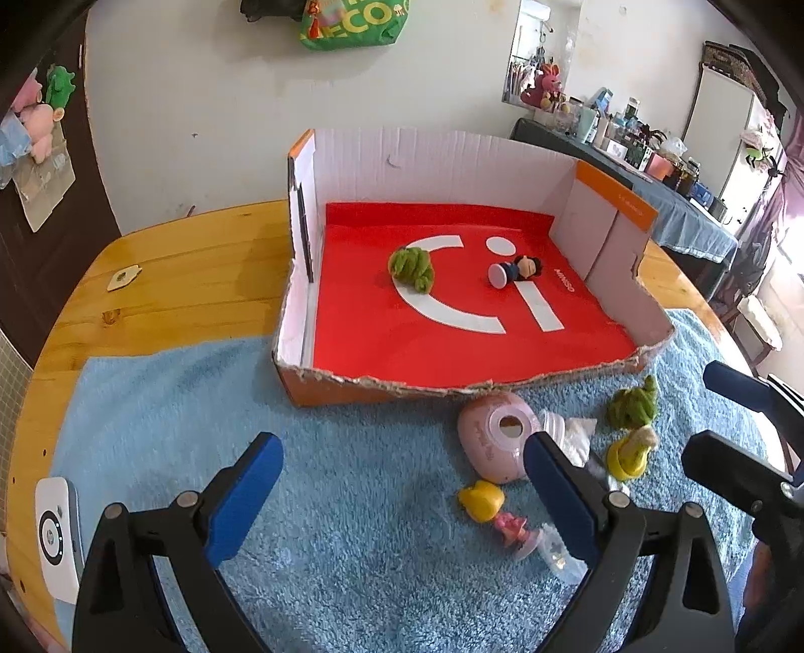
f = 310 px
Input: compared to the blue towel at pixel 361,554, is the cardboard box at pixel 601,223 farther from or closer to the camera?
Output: farther
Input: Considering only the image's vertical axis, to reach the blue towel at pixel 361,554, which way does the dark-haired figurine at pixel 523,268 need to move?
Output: down
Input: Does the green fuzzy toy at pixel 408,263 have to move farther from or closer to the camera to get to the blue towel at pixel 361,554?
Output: closer
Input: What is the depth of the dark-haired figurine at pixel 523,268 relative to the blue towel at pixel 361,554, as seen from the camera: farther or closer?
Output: farther
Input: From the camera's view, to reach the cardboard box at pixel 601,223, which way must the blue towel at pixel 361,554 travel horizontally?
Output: right
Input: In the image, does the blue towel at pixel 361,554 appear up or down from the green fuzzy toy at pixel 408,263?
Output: down
